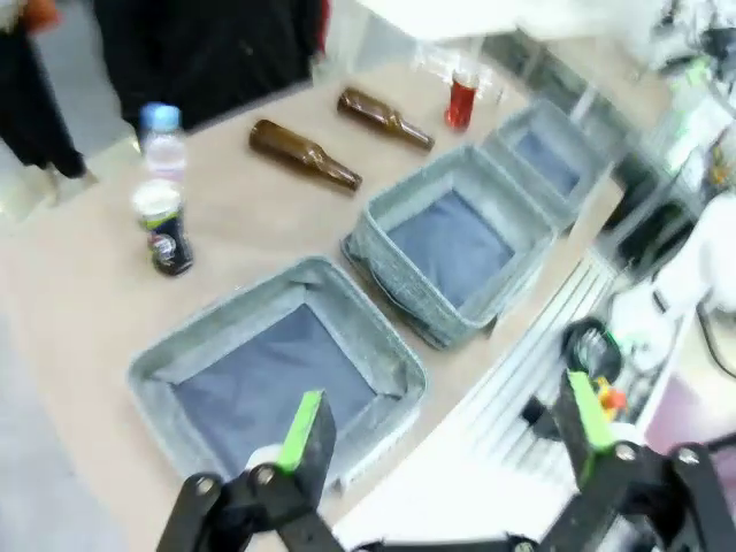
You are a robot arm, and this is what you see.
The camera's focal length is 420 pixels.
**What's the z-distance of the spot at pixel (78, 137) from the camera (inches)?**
around 62.6 in

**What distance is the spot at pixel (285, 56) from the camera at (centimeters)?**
around 79.1 cm

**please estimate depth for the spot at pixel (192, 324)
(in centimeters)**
around 42.1 cm

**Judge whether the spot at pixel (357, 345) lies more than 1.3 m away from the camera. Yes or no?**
no

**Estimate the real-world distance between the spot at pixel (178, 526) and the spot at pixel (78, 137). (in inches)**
around 85.5 in

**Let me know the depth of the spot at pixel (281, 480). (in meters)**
around 0.093 m

